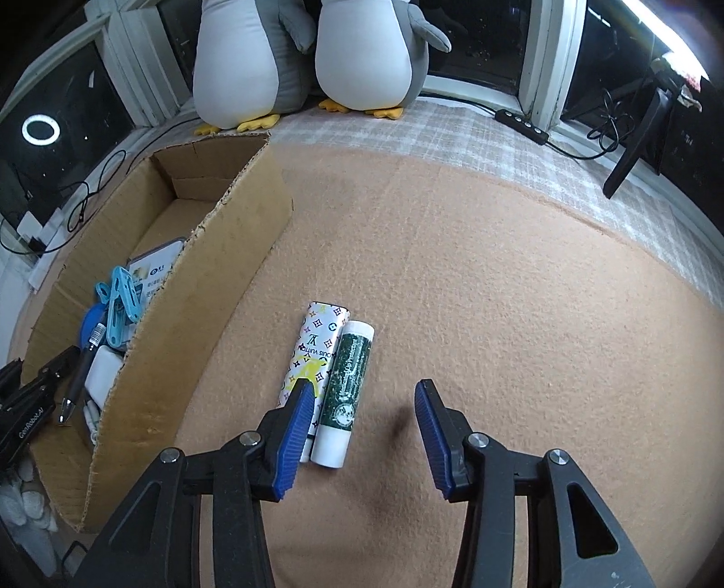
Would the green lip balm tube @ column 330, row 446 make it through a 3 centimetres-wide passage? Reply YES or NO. YES
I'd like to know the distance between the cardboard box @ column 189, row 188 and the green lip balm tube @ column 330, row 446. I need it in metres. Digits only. 0.24
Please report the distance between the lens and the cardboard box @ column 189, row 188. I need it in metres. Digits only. 0.20
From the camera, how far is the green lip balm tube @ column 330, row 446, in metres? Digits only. 0.11
